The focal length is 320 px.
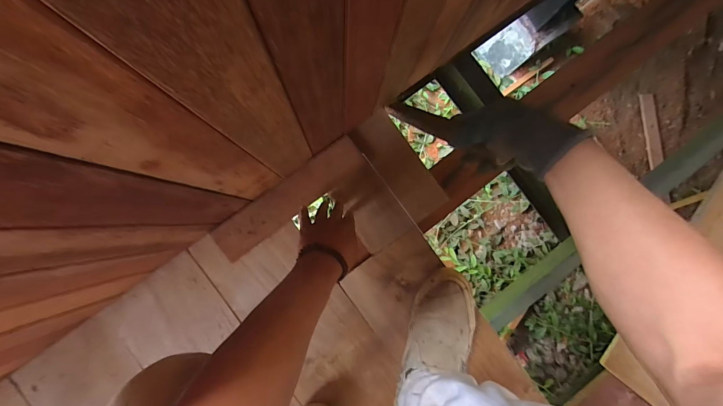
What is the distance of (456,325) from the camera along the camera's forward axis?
535mm

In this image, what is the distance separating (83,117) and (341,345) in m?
0.508

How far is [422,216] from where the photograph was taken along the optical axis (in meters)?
0.599

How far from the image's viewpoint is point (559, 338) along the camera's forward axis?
1.489m

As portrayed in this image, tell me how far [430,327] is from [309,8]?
0.477 metres

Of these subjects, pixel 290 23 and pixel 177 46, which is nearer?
pixel 177 46

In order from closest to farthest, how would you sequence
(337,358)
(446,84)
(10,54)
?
(10,54) → (337,358) → (446,84)

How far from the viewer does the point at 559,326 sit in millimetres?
1467

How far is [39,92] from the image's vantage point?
0.137m

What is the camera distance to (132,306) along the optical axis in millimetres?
545

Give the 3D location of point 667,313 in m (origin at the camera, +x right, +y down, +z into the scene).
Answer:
(0.227, 0.082, 0.239)

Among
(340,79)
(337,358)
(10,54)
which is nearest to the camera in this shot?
(10,54)

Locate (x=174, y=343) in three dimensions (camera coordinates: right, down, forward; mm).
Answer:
(-315, 237, 543)

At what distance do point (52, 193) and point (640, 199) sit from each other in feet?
1.452

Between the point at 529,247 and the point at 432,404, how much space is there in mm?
1281

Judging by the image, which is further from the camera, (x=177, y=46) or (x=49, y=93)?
(x=177, y=46)

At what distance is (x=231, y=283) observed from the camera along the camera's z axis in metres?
0.558

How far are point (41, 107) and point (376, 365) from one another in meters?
0.564

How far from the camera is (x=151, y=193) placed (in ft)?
0.944

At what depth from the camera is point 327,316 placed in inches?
22.14

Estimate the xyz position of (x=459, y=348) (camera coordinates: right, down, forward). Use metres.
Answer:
(0.159, 0.236, 0.522)

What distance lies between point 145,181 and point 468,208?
1426mm

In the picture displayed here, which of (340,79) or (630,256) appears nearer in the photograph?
(630,256)
